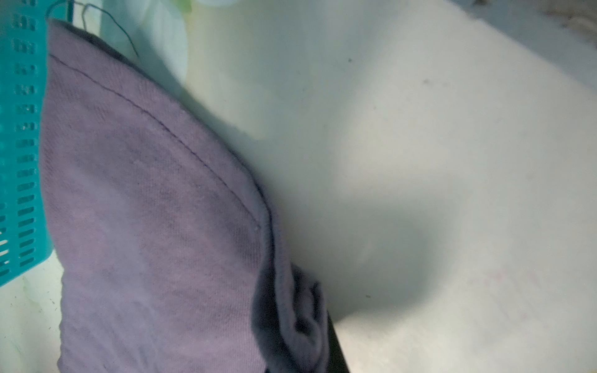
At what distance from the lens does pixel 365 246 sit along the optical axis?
0.084 metres

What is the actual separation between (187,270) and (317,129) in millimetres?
100

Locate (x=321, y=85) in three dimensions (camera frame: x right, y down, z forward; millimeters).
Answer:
(7, -38, 77)

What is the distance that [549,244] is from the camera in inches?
2.46

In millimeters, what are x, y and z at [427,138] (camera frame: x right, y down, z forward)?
(41, -17, 69)

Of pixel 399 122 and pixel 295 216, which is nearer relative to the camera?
pixel 399 122

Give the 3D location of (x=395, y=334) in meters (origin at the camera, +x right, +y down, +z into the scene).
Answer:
(0.038, 0.054, 0.087)

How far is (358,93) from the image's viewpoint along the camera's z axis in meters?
0.073

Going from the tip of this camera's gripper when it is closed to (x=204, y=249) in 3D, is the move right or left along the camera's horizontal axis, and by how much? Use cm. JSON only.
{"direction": "left", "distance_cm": 5.0}

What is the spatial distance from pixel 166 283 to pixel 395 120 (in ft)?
0.466

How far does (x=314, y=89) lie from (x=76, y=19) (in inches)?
5.68

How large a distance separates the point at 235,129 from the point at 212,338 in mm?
108

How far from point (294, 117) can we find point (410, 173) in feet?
0.155

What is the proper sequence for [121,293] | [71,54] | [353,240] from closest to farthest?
[353,240]
[71,54]
[121,293]

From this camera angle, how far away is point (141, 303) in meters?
0.141

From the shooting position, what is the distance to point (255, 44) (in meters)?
0.084

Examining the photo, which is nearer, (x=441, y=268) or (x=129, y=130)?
(x=441, y=268)

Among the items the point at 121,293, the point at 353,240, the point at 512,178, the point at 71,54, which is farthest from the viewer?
the point at 121,293

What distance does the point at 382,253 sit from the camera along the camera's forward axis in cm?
8.2

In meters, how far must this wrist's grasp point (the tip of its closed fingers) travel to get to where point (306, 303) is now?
0.012

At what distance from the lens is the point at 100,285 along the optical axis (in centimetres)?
16.5

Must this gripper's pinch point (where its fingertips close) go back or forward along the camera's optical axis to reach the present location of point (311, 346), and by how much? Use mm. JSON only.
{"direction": "back", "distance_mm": 26}

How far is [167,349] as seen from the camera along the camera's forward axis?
0.455 ft

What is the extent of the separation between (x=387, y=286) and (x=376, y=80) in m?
0.072

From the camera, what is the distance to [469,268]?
0.072m

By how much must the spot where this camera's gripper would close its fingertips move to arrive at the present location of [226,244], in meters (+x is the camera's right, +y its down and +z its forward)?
(-0.037, -0.027, 0.009)

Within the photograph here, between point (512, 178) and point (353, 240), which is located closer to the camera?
point (512, 178)
